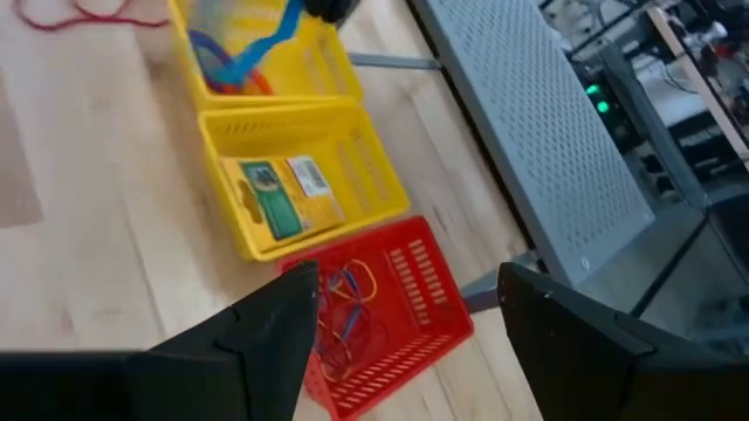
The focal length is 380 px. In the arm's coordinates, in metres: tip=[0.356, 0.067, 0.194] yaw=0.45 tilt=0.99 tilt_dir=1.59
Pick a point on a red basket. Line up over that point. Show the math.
Red basket: pixel (417, 308)
Where the gripper would land: (229, 359)
Gap right in the picture ≈ 0.163 m
Gap up in the picture ≈ 0.058 m
Picture right, in the arm's axes = (cos(yaw), sin(yaw)) = (cos(0.45), sin(0.45)) = (0.900, 0.435)
Picture up, in the arm's axes = (-sin(yaw), cos(yaw)) = (-0.435, 0.900)
Move = gap right × picture right + gap up × picture up = 0.163 × (0.900, 0.435) + 0.058 × (-0.435, 0.900) = (0.121, 0.123) m
Goal = tip + move = (0.356, 0.067) + (0.121, 0.123) = (0.477, 0.190) m
Distance to move = √(0.121² + 0.123²) = 0.173 m
Already lined up (within 0.02 m)? 0.173 ≥ 0.02, so no
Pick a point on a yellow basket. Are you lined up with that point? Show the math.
Yellow basket: pixel (306, 68)
Where the gripper would land: (229, 359)
Gap right in the picture ≈ 0.023 m
Gap up in the picture ≈ 0.291 m
Picture right, in the arm's axes = (cos(yaw), sin(yaw)) = (cos(0.45), sin(0.45)) = (0.900, 0.435)
Picture up, in the arm's axes = (-sin(yaw), cos(yaw)) = (-0.435, 0.900)
Move = gap right × picture right + gap up × picture up = 0.023 × (0.900, 0.435) + 0.291 × (-0.435, 0.900) = (-0.106, 0.272) m
Goal = tip + move = (0.356, 0.067) + (-0.106, 0.272) = (0.250, 0.339) m
Distance to move = √((-0.106)² + 0.272²) = 0.292 m
Lined up (within 0.02 m)? 0.292 ≥ 0.02, so no
